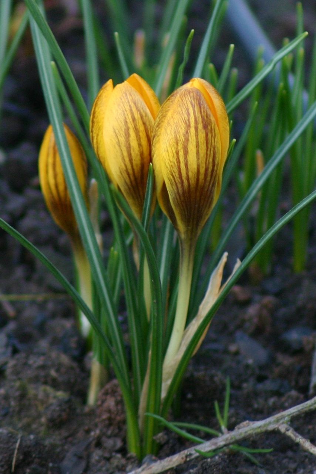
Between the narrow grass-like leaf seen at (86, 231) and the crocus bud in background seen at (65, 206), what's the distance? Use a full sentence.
Between the narrow grass-like leaf seen at (86, 231) and the crocus bud in background seen at (65, 206), the distance is 2.3 centimetres.

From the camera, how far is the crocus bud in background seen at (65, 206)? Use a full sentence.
The crocus bud in background seen at (65, 206) has a depth from the camera of 22.5 centimetres.

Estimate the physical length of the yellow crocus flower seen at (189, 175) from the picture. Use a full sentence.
The object referred to as the yellow crocus flower seen at (189, 175) is roughly 6.3 centimetres long.

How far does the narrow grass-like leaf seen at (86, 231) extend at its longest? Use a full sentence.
Taking its longest dimension, the narrow grass-like leaf seen at (86, 231) measures about 10.6 centimetres.

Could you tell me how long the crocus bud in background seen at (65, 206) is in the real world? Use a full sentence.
In real life, the crocus bud in background seen at (65, 206) is about 5.5 centimetres long.

